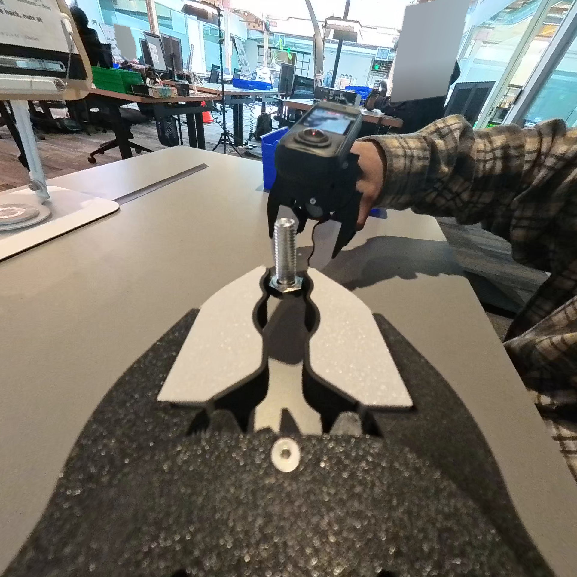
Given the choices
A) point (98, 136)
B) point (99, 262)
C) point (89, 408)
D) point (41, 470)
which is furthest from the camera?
point (98, 136)

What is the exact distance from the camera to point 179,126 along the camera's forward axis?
3325 millimetres

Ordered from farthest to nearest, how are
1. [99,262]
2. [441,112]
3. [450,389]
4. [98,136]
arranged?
1. [98,136]
2. [441,112]
3. [99,262]
4. [450,389]

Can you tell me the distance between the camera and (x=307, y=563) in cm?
3.7

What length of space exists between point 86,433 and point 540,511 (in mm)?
263

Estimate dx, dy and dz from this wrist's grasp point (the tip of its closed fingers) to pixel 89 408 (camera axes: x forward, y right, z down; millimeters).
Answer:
(30, -142, 96)

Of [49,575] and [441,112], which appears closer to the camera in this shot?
[49,575]

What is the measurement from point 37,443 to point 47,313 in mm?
126

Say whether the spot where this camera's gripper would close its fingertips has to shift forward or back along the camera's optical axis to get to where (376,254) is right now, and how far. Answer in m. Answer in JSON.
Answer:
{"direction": "forward", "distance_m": 0.250}

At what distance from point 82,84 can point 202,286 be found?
13.71 inches

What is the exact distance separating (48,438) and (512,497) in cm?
31.1

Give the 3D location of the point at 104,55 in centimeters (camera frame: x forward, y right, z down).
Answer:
(230.2, -174.7, -221.6)

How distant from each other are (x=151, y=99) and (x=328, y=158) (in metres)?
2.369

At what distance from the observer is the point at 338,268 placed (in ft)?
1.149

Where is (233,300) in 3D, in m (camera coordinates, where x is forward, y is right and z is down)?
(0.099, -0.022, 0.005)

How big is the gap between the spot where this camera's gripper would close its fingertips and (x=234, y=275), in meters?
0.178

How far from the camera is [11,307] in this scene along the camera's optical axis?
0.755ft

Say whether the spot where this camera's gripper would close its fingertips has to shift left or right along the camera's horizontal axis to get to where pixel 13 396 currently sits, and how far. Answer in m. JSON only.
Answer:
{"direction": "left", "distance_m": 0.196}

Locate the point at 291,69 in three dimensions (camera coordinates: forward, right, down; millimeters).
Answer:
(3229, 46, -2924)

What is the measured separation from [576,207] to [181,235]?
19.45 inches

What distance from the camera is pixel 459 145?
11.14 inches

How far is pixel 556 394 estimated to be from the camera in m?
0.230

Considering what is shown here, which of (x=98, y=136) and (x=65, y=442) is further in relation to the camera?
(x=98, y=136)

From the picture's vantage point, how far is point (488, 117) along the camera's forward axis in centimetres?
374.7

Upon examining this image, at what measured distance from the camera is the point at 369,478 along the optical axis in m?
0.046

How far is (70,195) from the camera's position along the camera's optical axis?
40.8 cm
